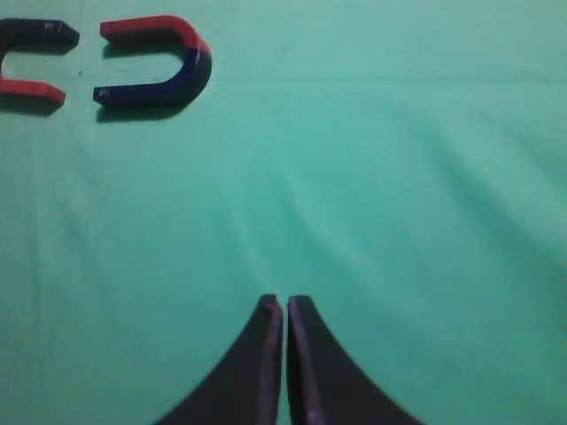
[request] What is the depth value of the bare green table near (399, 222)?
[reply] Close to 27.7 cm.
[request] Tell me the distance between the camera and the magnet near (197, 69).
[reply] The depth is 30.5 cm.
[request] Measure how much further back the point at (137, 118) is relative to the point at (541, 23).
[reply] The gap is 4.8 cm.
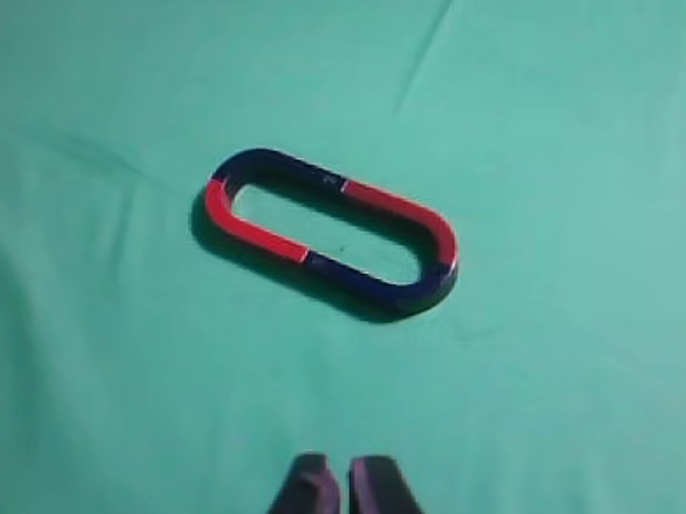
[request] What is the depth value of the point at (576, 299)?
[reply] Close to 47.9 cm.
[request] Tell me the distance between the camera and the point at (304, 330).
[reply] The depth is 48.9 cm.
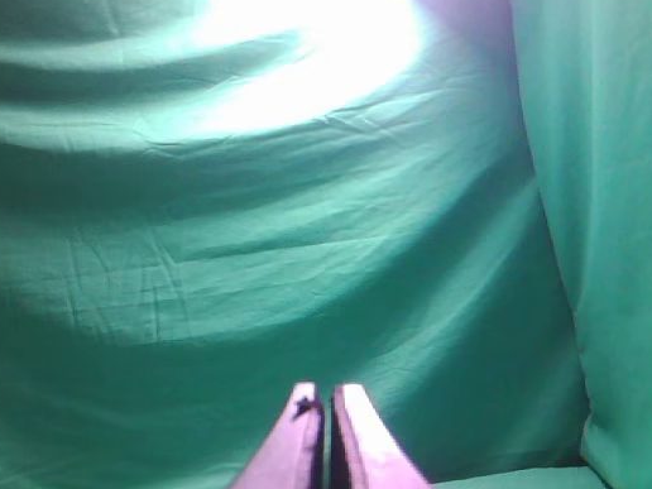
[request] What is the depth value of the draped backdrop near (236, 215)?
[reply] Close to 66.9 cm.
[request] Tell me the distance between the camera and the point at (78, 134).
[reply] The depth is 64.5 cm.
